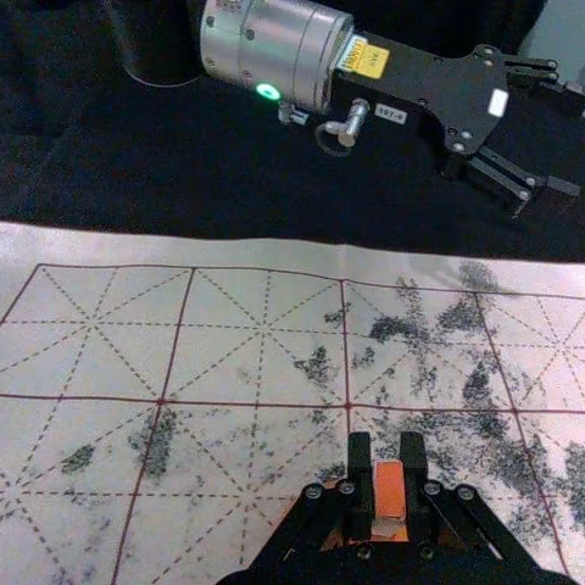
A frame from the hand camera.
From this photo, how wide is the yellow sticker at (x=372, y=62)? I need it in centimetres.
about 2.3 centimeters

